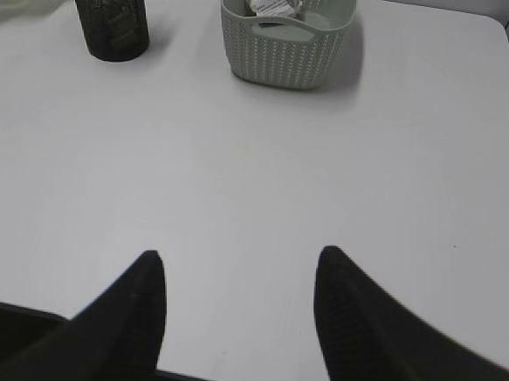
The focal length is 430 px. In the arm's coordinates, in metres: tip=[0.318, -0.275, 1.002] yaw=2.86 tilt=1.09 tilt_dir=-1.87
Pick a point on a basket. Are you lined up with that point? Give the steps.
Basket: pixel (284, 52)
Where the gripper would land if lowered vertically: below the image
Error right in the image ~ 0.057 m
Error up in the image ~ 0.354 m
Image right, in the arm's axes = (cos(yaw), sin(yaw)) = (cos(2.86), sin(2.86)) = (-0.961, 0.278)
Image up, in the arm's axes = (-sin(yaw), cos(yaw)) = (-0.278, -0.961)
Move = error right * image right + error up * image up = 0.057 * (-0.961, 0.278) + 0.354 * (-0.278, -0.961) = (-0.153, -0.324) m
New position = tip + move = (0.318, -0.275) + (-0.153, -0.324) = (0.165, -0.599) m
Length of the move = sqrt((-0.153)**2 + (-0.324)**2) = 0.358 m
Lined up (within 0.02 m)? 0.358 >= 0.02, so no
